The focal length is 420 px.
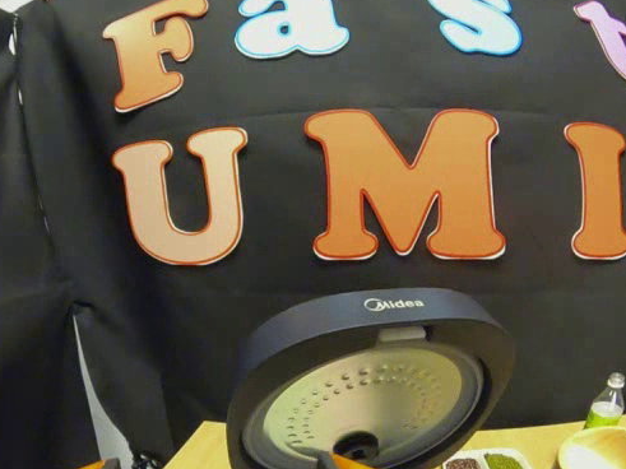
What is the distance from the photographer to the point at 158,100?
2.773 feet

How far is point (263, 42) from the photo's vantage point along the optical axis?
80.5cm

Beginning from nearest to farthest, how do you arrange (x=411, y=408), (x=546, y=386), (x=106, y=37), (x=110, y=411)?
1. (x=411, y=408)
2. (x=546, y=386)
3. (x=106, y=37)
4. (x=110, y=411)

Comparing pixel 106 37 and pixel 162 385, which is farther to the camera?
pixel 162 385

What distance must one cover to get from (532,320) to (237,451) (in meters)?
0.68

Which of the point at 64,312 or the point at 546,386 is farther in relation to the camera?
the point at 64,312

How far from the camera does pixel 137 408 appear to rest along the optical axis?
3.181 ft

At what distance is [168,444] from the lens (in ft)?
3.30

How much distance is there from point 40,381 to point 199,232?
1.841ft

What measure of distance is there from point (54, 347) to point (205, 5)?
103.3 cm

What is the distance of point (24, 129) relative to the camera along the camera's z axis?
85.7 centimetres

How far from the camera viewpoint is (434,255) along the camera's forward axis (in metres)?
0.77

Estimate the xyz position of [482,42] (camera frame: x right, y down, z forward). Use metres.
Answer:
(0.387, -0.466, 0.727)

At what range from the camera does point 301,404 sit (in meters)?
0.29

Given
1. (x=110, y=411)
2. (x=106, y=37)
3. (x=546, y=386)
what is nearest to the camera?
(x=546, y=386)

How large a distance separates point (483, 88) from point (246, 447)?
2.658ft

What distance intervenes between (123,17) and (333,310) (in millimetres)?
1026

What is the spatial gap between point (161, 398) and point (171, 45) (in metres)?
1.06

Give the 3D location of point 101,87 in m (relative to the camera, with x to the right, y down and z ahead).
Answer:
(-0.491, -0.441, 0.860)

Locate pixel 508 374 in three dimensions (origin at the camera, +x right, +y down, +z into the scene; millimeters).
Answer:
(167, 117, 289)

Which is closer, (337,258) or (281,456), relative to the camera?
(281,456)

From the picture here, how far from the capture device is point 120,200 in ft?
2.98

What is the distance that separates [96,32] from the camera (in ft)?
2.78
